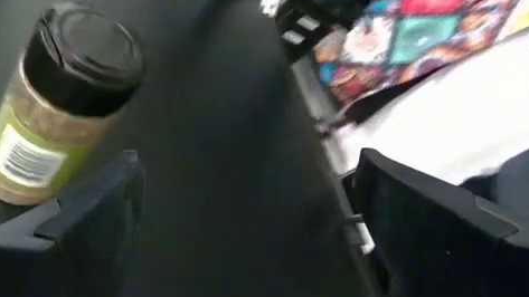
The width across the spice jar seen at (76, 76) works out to 4 cm.
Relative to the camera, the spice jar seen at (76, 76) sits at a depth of 13 cm.
